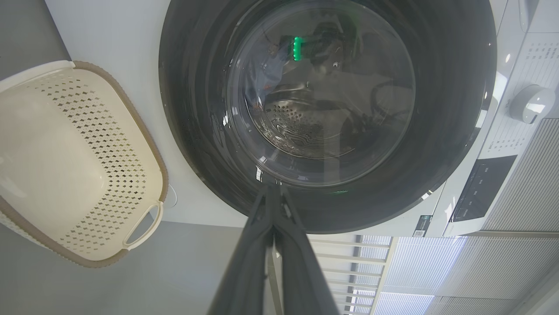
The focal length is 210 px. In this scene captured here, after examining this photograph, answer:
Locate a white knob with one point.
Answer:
[528, 103]

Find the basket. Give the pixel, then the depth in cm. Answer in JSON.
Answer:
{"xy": [87, 127], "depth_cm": 38.6}

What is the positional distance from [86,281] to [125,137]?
294 millimetres

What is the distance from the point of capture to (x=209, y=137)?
351mm

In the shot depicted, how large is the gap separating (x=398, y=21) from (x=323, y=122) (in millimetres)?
175

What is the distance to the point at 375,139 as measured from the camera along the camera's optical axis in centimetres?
34.5

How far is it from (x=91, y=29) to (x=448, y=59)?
0.53 m

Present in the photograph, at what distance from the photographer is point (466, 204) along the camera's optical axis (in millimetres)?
383

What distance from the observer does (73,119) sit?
37.2 centimetres

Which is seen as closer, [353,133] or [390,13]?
[390,13]

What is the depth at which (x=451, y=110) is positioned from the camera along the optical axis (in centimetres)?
27.3

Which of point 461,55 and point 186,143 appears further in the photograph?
point 186,143

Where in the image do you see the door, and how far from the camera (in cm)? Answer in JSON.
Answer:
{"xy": [196, 131], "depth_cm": 34.2}

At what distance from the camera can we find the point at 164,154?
1.424 ft

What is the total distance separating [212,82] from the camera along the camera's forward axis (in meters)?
0.32

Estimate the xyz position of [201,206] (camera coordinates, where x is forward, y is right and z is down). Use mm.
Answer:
(494, -182, 125)

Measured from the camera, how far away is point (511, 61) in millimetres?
261

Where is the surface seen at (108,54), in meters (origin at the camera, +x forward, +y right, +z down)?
(0.347, -0.290, -0.167)

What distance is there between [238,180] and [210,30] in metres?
0.24
